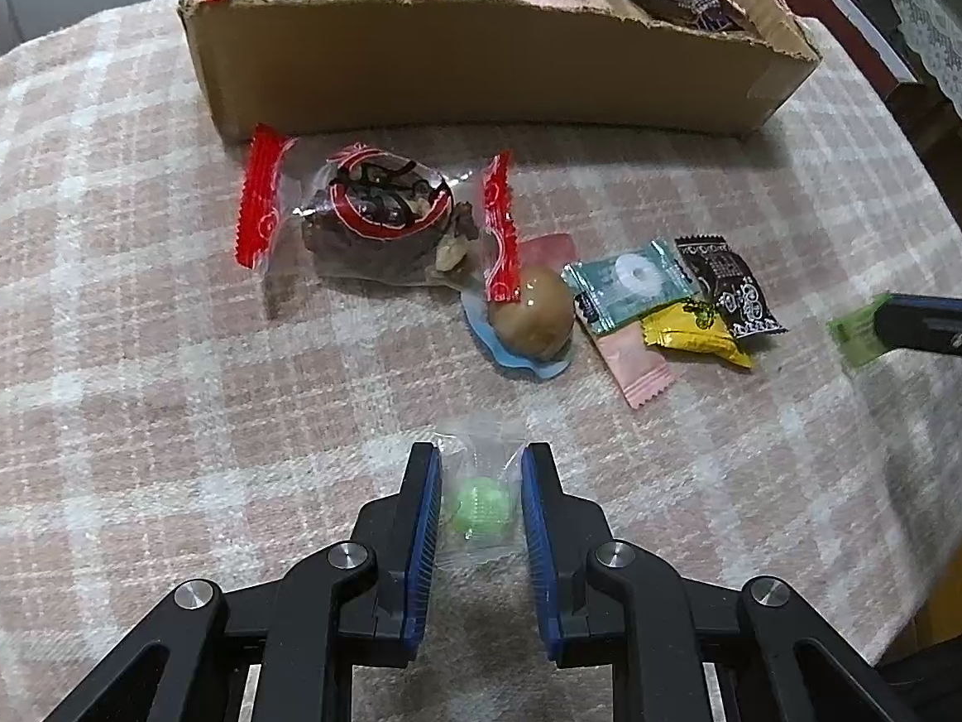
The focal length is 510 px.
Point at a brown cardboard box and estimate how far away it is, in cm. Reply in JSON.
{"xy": [336, 62], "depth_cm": 13.6}
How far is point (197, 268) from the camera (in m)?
0.144
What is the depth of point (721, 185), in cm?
20.9
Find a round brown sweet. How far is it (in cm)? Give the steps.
Location: (533, 327)
Endpoints: (507, 348), (564, 284)
Size in pixels = √((564 − 507)² + (348 − 284)²) = 86 px
Physical size ≈ 2.6 cm
Depth = focal length × physical size ÷ size in pixels = 510 × 2.6 ÷ 86 = 15.4 cm
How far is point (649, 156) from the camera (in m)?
0.203
